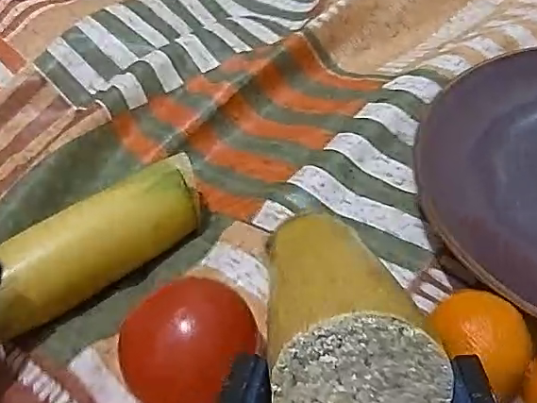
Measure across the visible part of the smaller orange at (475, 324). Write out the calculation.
Actual span ≈ 3.3 cm
Edges: (447, 297), (525, 373)
Span in the image = √((525 − 447)² + (373 − 297)²) = 109 px
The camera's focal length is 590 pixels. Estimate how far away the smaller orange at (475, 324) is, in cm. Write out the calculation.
Depth = focal length × actual span / span in the image = 590 × 3.3 / 109 = 17.9 cm
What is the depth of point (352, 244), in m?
0.160
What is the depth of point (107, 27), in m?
0.336
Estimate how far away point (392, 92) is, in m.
0.278
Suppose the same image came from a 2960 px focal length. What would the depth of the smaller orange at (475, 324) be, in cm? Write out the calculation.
Depth = focal length × actual span / span in the image = 2960 × 3.3 / 109 = 89.6 cm
